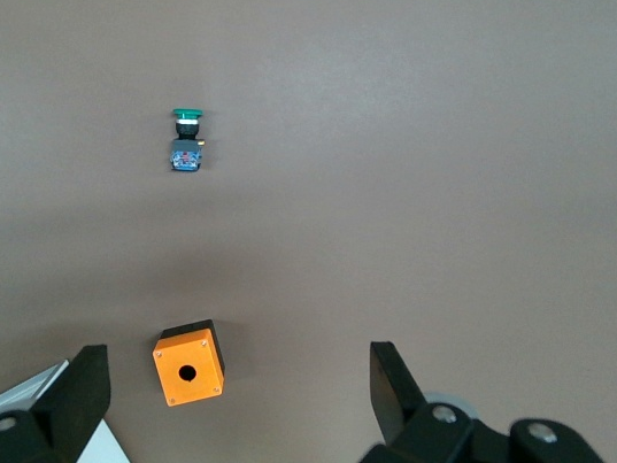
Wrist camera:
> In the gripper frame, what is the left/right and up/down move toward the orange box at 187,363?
The move is 8.9 centimeters left and 20.6 centimeters down.
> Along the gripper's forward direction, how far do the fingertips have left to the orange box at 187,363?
Roughly 37.7 centimeters.
